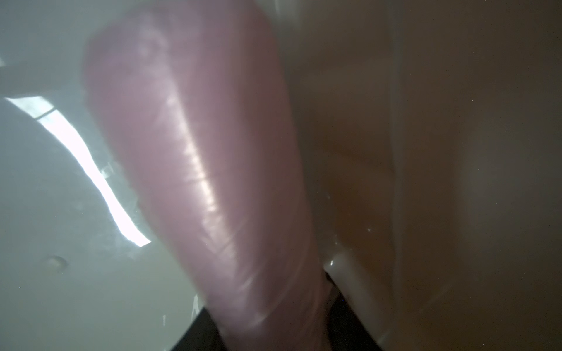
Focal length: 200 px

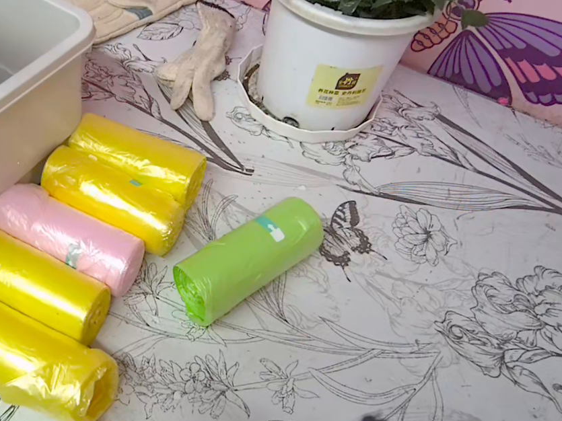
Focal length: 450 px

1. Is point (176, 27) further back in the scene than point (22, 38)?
Yes.
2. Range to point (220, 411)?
34.5 cm.
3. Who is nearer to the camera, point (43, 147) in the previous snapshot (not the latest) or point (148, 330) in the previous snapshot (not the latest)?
Point (43, 147) in the previous snapshot (not the latest).
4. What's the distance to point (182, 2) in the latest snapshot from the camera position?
63.8 cm.
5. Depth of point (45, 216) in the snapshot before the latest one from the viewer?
7.5 cm.
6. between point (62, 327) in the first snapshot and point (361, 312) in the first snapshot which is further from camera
Point (361, 312) in the first snapshot.
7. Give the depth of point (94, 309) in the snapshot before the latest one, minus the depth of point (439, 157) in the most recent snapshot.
-47.8 cm.
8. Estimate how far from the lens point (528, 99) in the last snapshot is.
67.7 cm.
